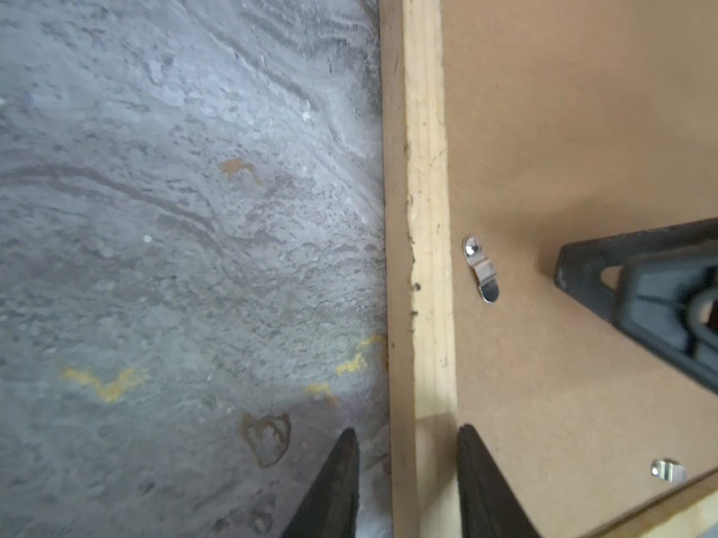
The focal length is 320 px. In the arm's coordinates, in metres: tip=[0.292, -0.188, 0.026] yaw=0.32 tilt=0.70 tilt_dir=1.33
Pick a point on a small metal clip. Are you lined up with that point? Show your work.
Small metal clip: pixel (480, 265)
Going straight down, the gripper lands at: (403, 447)
Gap right in the image ≈ 0.032 m
Gap up in the image ≈ 0.053 m
Image right, in the arm's axes = (cos(yaw), sin(yaw)) = (cos(0.32), sin(0.32)) = (0.949, 0.315)
Image up, in the arm's axes = (-sin(yaw), cos(yaw)) = (-0.315, 0.949)
Move = gap right × image right + gap up × image up = 0.032 × (0.949, 0.315) + 0.053 × (-0.315, 0.949) = (0.014, 0.060) m
New position = tip + move = (0.292, -0.188) + (0.014, 0.060) = (0.306, -0.128) m
Length of the move = √(0.014² + 0.060²) = 0.062 m
Lined up (within 0.02 m)? 0.062 ≥ 0.02, so no
